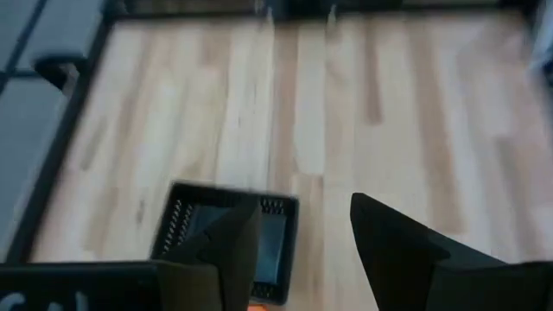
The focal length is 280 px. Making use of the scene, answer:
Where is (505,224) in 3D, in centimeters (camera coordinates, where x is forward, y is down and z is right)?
(34.1, 8.1, 27.9)

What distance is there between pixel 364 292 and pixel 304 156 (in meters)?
0.188

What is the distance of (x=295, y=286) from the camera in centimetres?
34.0

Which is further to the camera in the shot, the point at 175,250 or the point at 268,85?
the point at 268,85

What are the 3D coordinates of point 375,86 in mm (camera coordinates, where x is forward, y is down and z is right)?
(433, -111, 149)

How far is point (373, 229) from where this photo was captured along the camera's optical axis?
85 millimetres

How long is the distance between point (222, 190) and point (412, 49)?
1.236 feet

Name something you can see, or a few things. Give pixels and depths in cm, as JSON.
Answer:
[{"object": "black basket", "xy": [273, 242], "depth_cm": 35.2}]

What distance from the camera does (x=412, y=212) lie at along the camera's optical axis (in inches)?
14.08

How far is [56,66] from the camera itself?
0.476m

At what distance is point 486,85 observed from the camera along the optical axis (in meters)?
0.416

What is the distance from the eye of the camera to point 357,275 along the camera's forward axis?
337 mm

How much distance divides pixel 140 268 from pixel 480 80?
0.519 metres

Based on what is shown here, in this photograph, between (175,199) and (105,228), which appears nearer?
(175,199)

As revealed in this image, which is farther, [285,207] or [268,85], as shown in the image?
[268,85]

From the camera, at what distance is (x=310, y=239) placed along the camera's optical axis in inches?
14.10

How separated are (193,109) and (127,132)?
11.1 cm

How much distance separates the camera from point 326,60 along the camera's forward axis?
460mm
